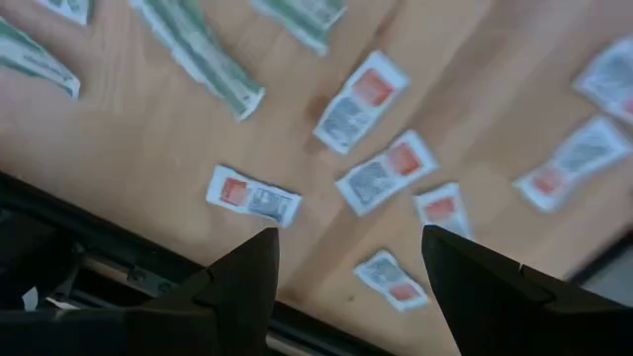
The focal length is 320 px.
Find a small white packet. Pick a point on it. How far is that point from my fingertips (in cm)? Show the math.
Where the fingertips would meet: pixel (348, 237), depth ≈ 11.0 cm
Small white packet: pixel (238, 193), depth ≈ 22.6 cm
Ahead = object depth - fingertip depth = 22.6 - 11.0 = 11.6 cm
Right of the fingertips ≈ -6.7 cm
Down from the fingertips ≈ -1.1 cm
Straight-line distance = √(ahead² + right² + down²) = √(11.6² + (-6.7)² + (-1.1)²) = 13.4 cm
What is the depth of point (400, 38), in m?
0.181
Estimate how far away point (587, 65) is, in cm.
18.4
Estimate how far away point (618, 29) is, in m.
0.176
